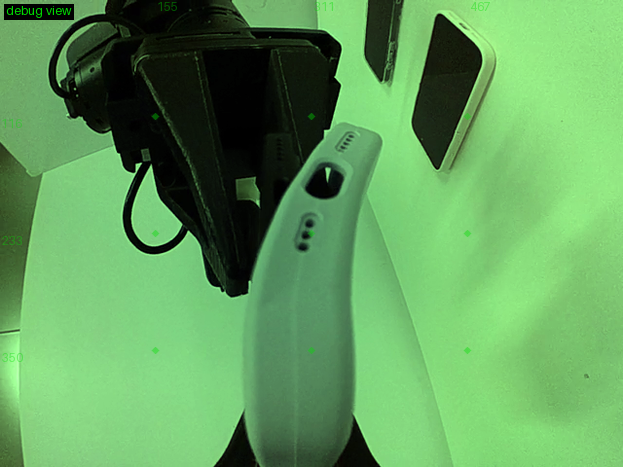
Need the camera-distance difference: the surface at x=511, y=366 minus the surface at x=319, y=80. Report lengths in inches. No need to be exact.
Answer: around 6 inches
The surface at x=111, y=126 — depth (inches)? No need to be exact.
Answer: around 5 inches
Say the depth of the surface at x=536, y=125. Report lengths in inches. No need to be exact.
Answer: around 7 inches
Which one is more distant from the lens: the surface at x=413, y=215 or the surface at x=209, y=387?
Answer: the surface at x=209, y=387
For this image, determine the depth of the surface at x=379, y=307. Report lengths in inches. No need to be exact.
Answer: around 23 inches
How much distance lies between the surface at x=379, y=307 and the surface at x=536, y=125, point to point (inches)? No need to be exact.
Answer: around 18 inches
